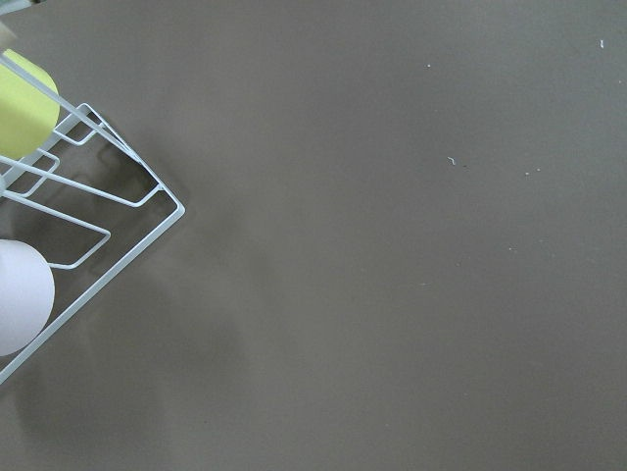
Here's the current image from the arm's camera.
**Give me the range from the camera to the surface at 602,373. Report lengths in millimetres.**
343

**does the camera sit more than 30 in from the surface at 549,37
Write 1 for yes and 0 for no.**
0

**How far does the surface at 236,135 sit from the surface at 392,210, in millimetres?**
150

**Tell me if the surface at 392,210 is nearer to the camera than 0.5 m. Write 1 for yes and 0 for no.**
1

